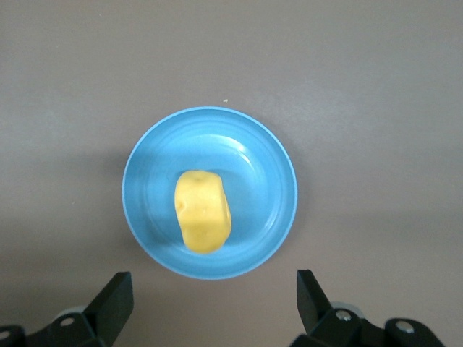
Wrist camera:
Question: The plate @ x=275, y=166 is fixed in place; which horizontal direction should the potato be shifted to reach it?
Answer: right

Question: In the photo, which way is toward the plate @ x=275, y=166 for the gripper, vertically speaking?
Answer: up

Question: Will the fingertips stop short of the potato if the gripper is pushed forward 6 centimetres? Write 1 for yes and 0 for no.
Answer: 1

